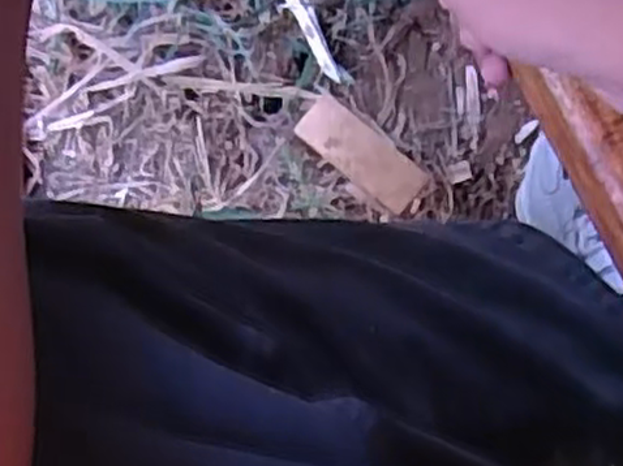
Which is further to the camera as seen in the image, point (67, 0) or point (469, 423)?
point (67, 0)

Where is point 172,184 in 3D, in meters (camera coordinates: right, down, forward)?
(-0.090, -0.032, 0.610)

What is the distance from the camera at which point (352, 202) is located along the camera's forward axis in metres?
0.62

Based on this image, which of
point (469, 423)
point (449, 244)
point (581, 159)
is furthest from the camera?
point (449, 244)

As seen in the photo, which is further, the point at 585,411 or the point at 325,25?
the point at 325,25

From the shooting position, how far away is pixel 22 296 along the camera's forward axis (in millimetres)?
276

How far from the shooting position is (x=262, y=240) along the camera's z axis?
0.39 meters

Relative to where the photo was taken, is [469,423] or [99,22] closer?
[469,423]

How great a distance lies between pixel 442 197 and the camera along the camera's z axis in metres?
0.62

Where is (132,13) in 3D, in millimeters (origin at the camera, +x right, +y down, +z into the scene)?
(-117, -144, 618)

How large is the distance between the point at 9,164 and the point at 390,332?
0.559 ft

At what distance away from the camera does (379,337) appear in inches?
14.88

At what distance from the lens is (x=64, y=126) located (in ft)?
2.00

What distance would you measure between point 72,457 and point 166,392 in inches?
1.34

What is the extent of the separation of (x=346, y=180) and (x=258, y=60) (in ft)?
0.33

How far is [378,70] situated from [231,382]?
0.37 metres

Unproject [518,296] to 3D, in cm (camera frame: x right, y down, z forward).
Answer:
(10.3, 3.2, 45.9)

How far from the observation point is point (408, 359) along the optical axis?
1.255 ft

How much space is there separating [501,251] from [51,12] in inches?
13.09

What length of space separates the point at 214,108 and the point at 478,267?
0.24m

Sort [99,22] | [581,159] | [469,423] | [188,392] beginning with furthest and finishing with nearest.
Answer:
1. [99,22]
2. [469,423]
3. [581,159]
4. [188,392]

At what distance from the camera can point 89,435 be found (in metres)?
0.29

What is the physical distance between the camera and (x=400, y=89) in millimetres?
634
